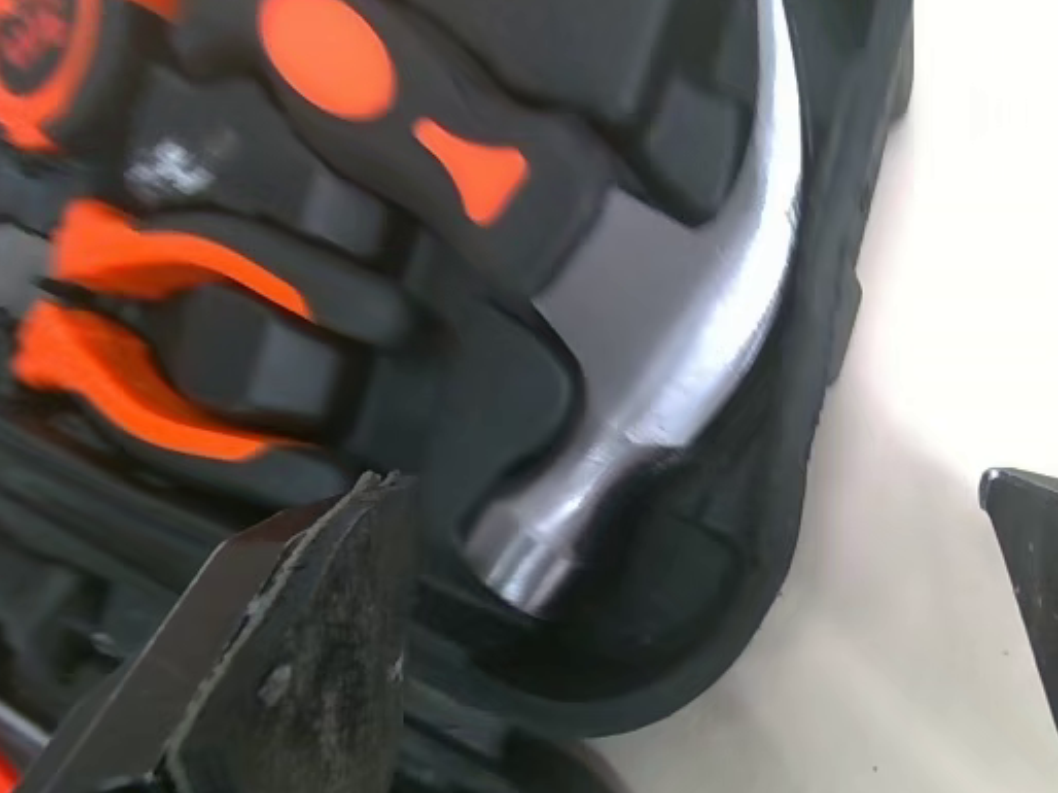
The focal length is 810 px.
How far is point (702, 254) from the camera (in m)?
0.123
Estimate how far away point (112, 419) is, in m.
0.153
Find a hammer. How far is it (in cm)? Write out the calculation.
Position in the image: (651, 367)
Opposite edges: (484, 579), (798, 91)
Apparent span = sqrt((798 - 484)^2 + (579 - 91)^2) = 580 px
Real span: about 8.7 cm
Distance = focal length * real span / apparent span = 810 * 8.7 / 580 = 12.1 cm
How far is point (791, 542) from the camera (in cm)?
10.9
